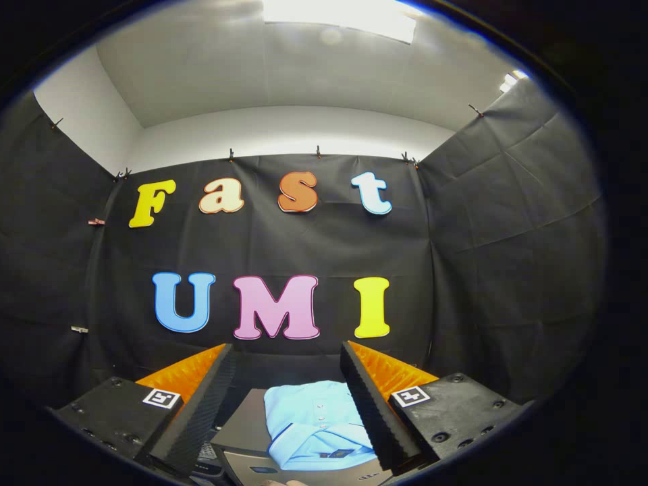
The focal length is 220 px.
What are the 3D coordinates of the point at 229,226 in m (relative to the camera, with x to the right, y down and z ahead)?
(-0.416, -0.088, 0.919)

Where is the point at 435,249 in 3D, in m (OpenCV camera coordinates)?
(0.546, 0.029, 0.986)

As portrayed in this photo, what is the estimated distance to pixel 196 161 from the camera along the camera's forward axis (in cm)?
106.4

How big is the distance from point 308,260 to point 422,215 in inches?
26.11

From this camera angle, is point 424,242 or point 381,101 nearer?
point 424,242

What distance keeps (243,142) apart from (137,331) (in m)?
1.71

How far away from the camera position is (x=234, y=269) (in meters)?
0.84

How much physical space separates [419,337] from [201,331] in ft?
3.03

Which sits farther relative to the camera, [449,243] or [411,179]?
[411,179]

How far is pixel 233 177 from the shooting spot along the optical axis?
1037mm

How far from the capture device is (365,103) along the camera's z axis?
1.96 meters

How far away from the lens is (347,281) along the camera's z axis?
2.926 ft

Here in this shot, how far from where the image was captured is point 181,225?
885 mm

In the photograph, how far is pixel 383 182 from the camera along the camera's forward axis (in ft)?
3.73

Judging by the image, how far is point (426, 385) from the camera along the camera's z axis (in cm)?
7.0

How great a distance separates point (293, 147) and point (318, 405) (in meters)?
1.81

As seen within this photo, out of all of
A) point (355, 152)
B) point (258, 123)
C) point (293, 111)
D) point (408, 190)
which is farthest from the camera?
point (293, 111)

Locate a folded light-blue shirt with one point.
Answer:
(314, 422)

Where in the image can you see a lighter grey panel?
(271, 469)
